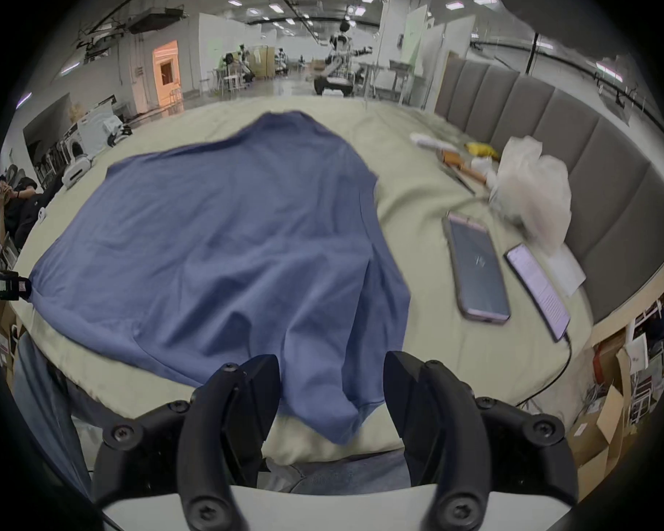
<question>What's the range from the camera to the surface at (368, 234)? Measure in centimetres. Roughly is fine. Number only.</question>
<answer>25</answer>
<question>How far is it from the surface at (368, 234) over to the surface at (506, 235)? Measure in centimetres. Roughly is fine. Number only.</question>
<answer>29</answer>
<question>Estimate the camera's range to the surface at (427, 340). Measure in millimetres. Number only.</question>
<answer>192</answer>
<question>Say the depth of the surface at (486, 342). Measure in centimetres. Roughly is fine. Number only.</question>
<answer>19</answer>
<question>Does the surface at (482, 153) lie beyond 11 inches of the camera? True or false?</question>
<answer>True.</answer>
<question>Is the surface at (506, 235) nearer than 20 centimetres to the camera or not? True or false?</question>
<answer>False.</answer>
